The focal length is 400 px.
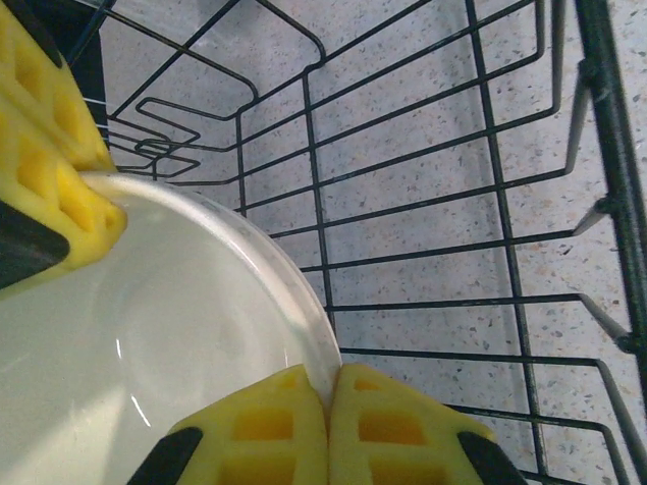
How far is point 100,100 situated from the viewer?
0.564 metres

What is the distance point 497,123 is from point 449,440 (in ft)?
0.584

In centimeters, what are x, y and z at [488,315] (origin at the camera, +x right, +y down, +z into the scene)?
(8.4, 3.7, 20.2)

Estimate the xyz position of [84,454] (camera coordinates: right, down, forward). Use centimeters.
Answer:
(-8.0, 7.1, 13.1)

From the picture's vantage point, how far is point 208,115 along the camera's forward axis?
0.372 m

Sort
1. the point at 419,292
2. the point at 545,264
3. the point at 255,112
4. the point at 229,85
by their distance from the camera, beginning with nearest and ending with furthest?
the point at 545,264
the point at 419,292
the point at 255,112
the point at 229,85

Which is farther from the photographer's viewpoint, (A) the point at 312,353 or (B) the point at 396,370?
(B) the point at 396,370

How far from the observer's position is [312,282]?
287 millimetres

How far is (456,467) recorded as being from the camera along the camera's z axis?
54 millimetres

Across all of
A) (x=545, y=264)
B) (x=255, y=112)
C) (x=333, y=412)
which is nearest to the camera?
(x=333, y=412)

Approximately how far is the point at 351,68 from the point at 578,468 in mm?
251

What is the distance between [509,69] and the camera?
19.4 centimetres

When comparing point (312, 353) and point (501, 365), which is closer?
point (312, 353)

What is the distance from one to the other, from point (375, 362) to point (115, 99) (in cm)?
51.3

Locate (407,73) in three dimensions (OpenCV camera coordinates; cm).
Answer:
(4.9, -10.0, 23.3)

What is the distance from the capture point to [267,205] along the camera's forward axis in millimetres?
321

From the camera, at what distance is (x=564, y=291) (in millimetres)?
178

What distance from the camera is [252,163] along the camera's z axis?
1.099 ft

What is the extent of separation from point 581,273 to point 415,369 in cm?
10.2

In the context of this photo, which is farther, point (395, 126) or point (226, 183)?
point (226, 183)

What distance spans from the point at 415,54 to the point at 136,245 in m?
0.191

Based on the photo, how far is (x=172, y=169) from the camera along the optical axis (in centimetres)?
43.1

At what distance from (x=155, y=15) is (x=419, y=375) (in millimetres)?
483
